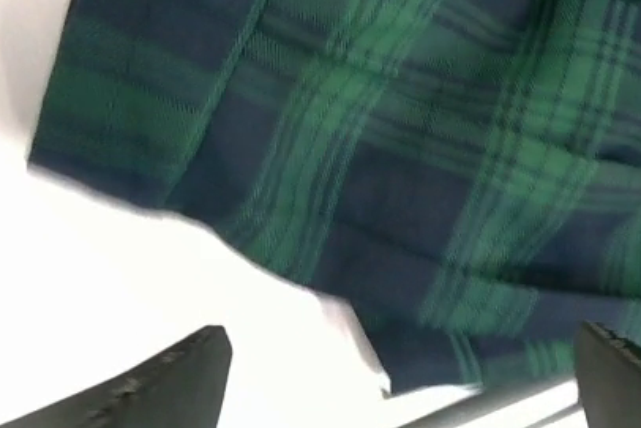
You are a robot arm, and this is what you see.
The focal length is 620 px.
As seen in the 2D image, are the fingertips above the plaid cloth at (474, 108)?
no
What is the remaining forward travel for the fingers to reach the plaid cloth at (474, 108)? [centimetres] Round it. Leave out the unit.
11
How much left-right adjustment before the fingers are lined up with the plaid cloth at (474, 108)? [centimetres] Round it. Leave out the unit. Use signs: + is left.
-3
